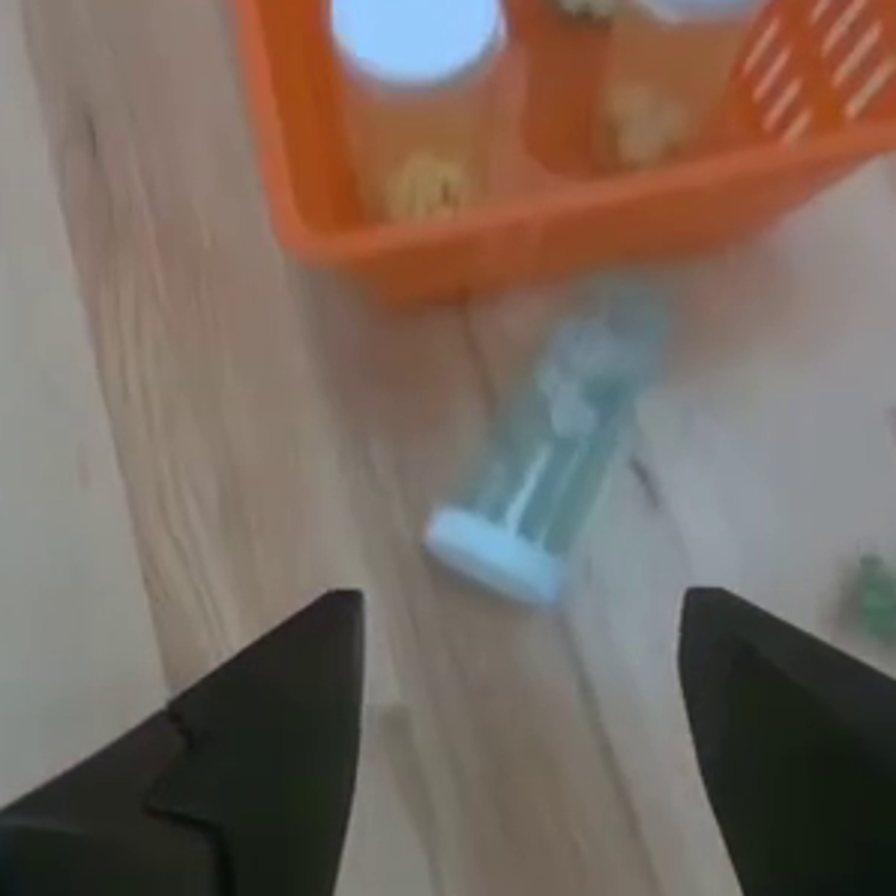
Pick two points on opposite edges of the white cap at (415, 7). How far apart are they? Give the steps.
Real size ≈ 2.7 cm
Edges: (331, 7), (501, 7)
Size in the image = 501 - 331 = 170 px
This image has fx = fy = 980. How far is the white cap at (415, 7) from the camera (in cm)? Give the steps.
Distance = focal length * real size / size in the image = 980 * 2.7 / 170 = 15.6 cm
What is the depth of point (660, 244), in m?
0.192
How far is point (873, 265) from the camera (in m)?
0.207
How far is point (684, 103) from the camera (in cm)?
18.0
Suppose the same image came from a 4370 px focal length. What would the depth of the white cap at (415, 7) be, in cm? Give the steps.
Distance = focal length * real size / size in the image = 4370 * 2.7 / 170 = 69.4 cm
